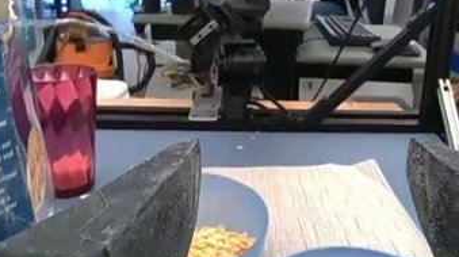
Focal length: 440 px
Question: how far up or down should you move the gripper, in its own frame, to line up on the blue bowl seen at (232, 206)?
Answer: 22.6cm down

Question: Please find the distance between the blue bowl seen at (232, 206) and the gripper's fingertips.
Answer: ~38.1cm

